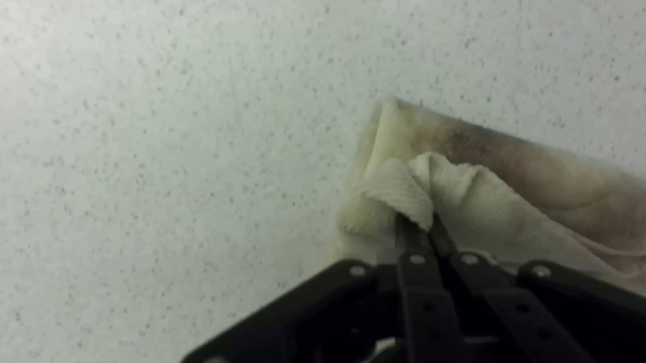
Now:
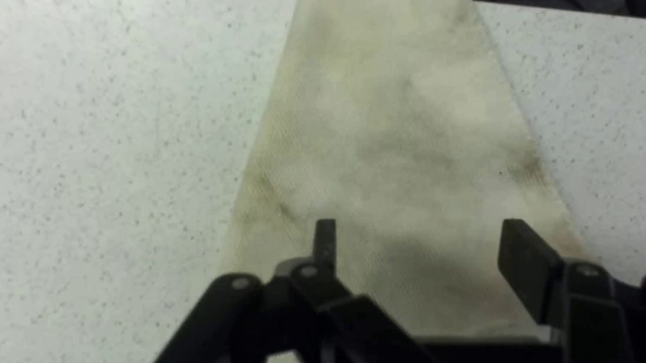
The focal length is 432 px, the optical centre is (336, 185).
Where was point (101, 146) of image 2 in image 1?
[176, 123]
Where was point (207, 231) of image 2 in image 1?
[310, 193]
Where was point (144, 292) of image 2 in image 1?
[254, 275]
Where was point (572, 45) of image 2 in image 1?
out of view
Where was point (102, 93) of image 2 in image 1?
[167, 63]
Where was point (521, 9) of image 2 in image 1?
out of view
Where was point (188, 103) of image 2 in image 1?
[262, 53]
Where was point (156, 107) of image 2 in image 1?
[228, 66]
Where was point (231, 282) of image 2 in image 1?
on the gripper
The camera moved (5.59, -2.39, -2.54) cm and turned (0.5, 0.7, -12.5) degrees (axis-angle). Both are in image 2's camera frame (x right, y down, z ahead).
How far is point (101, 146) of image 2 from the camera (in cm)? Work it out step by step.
Same point in image 1: (176, 123)
Lens distortion: small
Without the rotation = (176, 123) rotated by (-0.5, -0.7, 12.5) degrees = (187, 93)
Disparity in x = 187 - 101 = 86 px
Pixels from centre = 187 - 336 = -149 px
Depth = (focal length * move right - pixels from centre * move ahead) / disparity = (432 * 5.59 - (-149) * (-2.54)) / 86 = (2414.88 - 378.46) / 86 = 2036.42 / 86 = 23.7 cm
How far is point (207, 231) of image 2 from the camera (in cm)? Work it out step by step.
Same point in image 1: (310, 193)
Lens distortion: small
Without the rotation = (310, 193) rotated by (-0.5, -0.7, 12.5) degrees = (303, 190)
Disparity in x = 303 - 207 = 96 px
Pixels from centre = 303 - 336 = -33 px
Depth = (focal length * move right - pixels from centre * move ahead) / disparity = (432 * 5.59 - (-33) * (-2.54)) / 96 = (2414.88 - 83.82) / 96 = 2331.06 / 96 = 24.3 cm
